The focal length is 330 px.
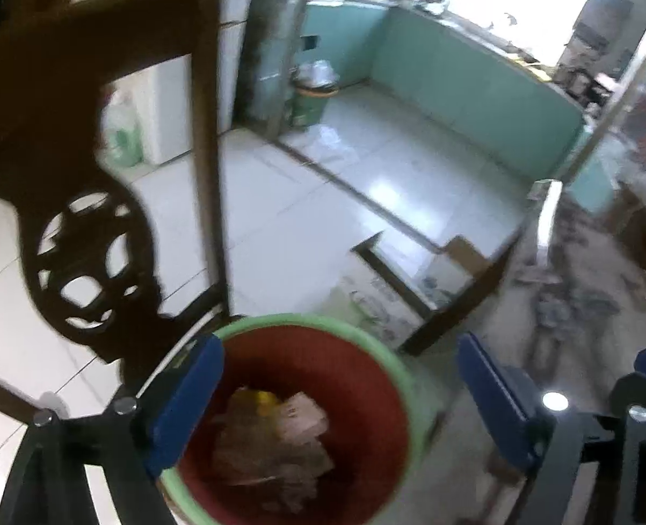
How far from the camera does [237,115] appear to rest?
5.466 feet

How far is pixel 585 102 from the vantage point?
1.69 m

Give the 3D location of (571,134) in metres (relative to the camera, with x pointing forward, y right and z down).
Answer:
(1.763, 1.792, -0.916)

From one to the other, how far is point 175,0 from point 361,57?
238.0cm

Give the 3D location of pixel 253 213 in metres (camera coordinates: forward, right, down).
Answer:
(1.318, -0.283, -0.199)

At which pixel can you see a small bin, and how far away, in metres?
(312, 97), 1.603 metres

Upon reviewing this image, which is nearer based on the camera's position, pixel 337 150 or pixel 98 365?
pixel 98 365

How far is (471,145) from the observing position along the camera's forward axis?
89.51 inches

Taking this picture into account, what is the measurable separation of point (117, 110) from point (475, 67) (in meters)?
2.31

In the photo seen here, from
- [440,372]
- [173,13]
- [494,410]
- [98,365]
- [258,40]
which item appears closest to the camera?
[494,410]

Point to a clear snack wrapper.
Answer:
(275, 452)

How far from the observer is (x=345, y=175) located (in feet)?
5.27

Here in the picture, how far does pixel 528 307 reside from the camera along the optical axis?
1.042ft

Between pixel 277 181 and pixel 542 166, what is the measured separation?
201.3 centimetres

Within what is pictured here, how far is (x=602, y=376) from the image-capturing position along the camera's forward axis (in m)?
0.28

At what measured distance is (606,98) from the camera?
1535 mm

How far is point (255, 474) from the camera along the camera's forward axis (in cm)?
34.2

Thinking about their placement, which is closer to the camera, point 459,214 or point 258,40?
point 258,40

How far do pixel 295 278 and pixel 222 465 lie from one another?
2.822ft
